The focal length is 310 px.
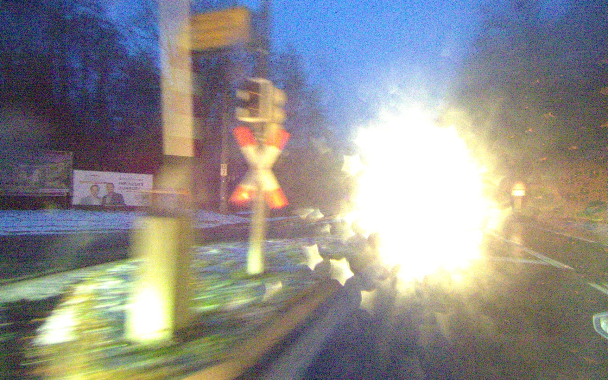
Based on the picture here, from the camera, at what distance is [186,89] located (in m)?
2.91

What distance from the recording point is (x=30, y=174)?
14.0 m

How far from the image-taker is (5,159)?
533 inches

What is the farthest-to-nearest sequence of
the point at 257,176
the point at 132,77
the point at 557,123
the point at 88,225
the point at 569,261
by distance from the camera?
the point at 557,123 → the point at 88,225 → the point at 569,261 → the point at 257,176 → the point at 132,77

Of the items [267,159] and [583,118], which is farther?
[583,118]

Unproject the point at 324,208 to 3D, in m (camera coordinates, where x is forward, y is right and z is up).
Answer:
(30.03, 1.78, -1.51)

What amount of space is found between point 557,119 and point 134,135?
3412 centimetres

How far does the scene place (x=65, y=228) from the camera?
407 inches

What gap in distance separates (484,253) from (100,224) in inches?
487

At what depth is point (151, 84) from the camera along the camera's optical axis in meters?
2.77

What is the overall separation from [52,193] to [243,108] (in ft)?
51.2

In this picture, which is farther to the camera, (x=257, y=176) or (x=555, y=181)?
(x=555, y=181)

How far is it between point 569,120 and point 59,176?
35.9 m

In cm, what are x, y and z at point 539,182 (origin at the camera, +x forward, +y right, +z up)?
(2942, 2203, 86)

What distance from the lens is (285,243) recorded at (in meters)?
7.87

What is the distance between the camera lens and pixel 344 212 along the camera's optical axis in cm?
2353

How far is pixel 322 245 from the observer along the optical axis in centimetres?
781

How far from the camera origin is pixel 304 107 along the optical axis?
16.1ft

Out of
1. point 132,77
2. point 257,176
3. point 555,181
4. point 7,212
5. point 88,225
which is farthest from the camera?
point 555,181

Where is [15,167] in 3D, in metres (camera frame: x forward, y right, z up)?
(13.75, -12.80, 1.06)

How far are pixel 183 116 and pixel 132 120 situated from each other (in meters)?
22.7

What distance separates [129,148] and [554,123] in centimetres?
3497

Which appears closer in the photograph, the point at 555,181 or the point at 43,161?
the point at 43,161
